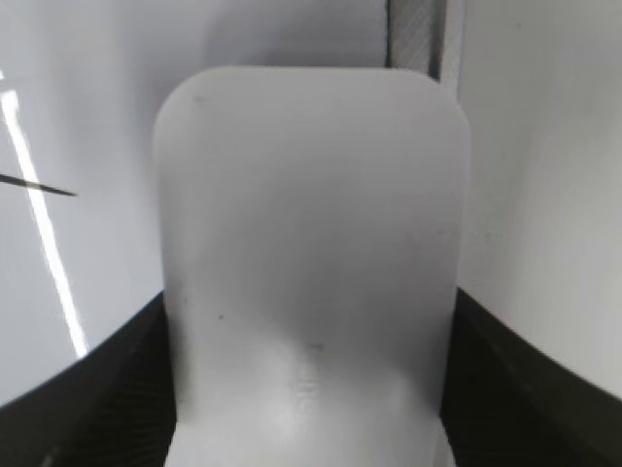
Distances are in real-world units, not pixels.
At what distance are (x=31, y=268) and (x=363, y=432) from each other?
4.98 inches

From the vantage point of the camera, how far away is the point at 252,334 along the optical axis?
0.107 meters

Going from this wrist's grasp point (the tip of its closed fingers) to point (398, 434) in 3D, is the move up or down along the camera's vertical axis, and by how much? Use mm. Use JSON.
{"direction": "down", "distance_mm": 27}

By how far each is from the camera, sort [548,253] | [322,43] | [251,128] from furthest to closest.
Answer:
[548,253] → [322,43] → [251,128]

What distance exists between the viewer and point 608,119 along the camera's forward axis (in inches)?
5.67

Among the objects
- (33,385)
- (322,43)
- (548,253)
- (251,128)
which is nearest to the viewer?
(251,128)

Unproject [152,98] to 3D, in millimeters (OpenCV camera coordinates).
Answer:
(-48, -35, 143)

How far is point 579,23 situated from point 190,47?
4.29 inches

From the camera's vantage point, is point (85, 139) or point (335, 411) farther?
point (85, 139)

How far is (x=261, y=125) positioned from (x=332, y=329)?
0.048 metres

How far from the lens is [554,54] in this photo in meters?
0.137

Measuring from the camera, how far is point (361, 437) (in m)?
0.115

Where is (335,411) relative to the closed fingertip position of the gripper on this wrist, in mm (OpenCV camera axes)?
(7, 21, -7)

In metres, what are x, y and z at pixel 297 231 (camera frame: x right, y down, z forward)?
(-0.003, 0.003, 0.102)

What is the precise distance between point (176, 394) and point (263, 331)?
0.023 meters

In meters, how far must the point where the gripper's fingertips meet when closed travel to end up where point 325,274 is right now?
0.021

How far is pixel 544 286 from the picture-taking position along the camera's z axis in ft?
0.550

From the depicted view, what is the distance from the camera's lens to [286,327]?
10.8cm

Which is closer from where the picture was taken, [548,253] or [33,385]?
[548,253]

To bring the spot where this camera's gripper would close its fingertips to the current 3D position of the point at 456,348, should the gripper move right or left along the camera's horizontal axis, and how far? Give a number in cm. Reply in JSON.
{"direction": "right", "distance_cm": 3.0}

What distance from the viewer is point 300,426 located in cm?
11.4

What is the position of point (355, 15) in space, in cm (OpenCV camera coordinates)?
(1.2, -5.5, 13.1)

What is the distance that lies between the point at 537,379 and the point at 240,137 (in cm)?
6.9

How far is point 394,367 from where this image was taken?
0.110 meters

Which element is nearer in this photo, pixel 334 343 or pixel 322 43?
pixel 334 343

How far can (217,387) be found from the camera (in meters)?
0.109

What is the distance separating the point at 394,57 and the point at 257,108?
0.056 meters
